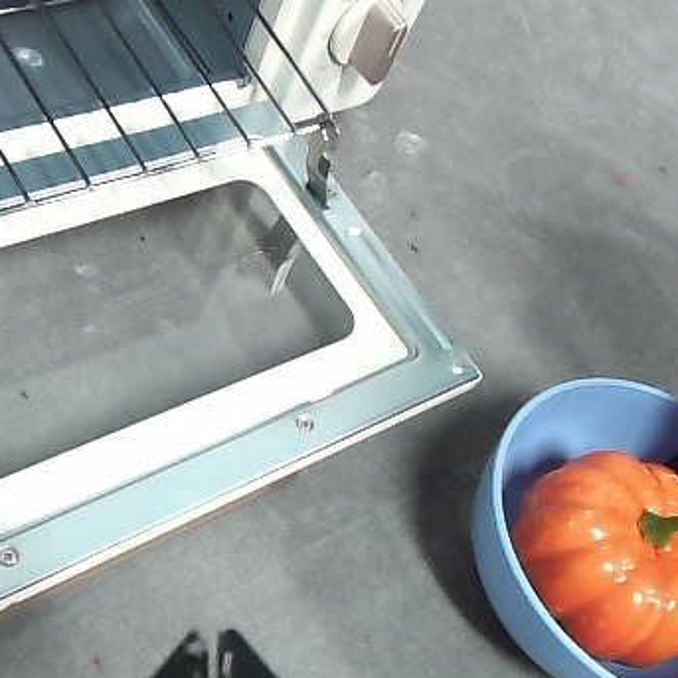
the pumpkin lateral side relative to the gripper:
Right
remaining stroke from the jaw tips to the pumpkin:
19 cm
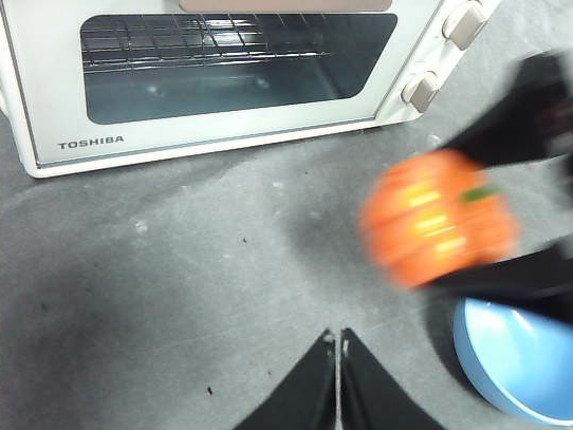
the blue bowl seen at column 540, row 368 lateral side relative to the gripper:
Right
remaining stroke from the jaw tips to the blue bowl:
25 cm
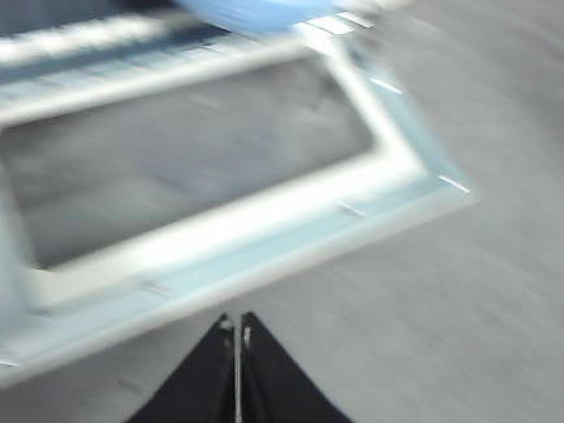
remaining stroke from the jaw tips to the blue bowl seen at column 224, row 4:
22 cm
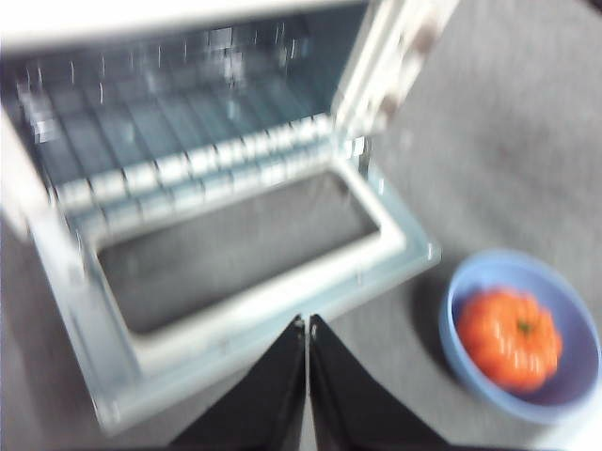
remaining stroke from the jaw tips to the blue bowl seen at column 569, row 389:
17 cm
